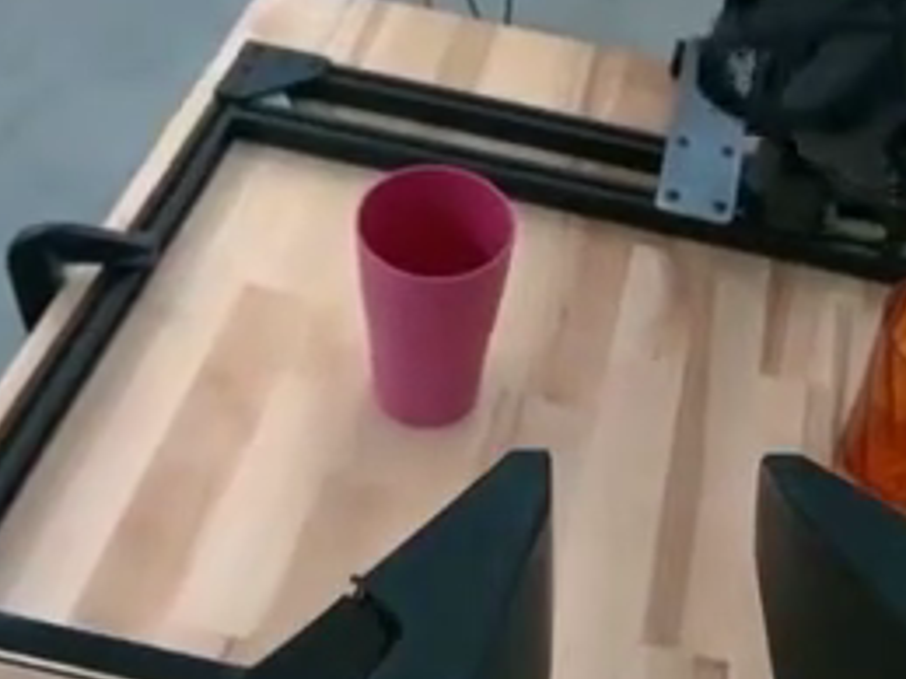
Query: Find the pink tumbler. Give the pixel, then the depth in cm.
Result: 432,295, 52.7 cm
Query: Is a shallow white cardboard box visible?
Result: no
